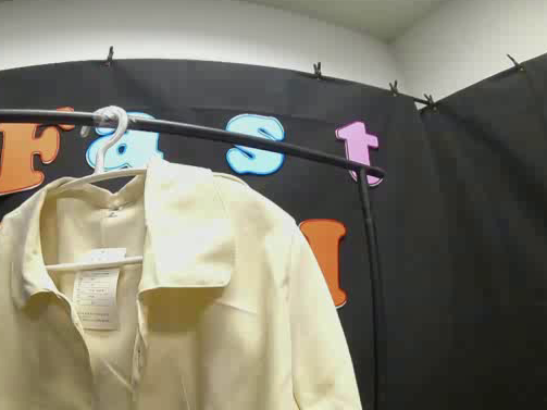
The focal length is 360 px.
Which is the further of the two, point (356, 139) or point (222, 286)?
point (356, 139)

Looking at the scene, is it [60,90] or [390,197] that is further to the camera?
[390,197]

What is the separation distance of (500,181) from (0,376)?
4.901 feet

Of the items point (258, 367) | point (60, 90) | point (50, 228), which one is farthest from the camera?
point (60, 90)

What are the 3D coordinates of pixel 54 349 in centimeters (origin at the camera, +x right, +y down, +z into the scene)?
(-22.0, 15.7, 26.9)

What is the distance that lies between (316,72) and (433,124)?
59.7 centimetres

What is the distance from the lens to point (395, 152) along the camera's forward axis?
1.359 m

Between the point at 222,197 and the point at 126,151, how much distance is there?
873mm

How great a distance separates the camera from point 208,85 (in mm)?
1172

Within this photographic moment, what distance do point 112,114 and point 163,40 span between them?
152.7 centimetres

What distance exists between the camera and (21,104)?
0.936 meters

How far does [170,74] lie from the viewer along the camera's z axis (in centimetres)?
113.7

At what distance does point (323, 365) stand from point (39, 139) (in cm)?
113.0

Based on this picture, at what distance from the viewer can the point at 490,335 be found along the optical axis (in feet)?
3.433

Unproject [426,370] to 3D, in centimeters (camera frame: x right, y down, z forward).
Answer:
(63.7, 70.0, 113.3)

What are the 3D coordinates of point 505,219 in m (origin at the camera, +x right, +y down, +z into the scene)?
(0.866, 0.010, 1.090)

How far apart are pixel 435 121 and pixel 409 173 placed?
381mm

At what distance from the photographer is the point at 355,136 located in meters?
1.305

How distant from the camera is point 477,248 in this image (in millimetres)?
1198

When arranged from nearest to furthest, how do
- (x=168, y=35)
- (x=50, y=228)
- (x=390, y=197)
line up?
1. (x=50, y=228)
2. (x=390, y=197)
3. (x=168, y=35)

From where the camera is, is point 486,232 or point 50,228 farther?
point 486,232

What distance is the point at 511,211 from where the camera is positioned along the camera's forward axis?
106.4 centimetres

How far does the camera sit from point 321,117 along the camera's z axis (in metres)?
1.293
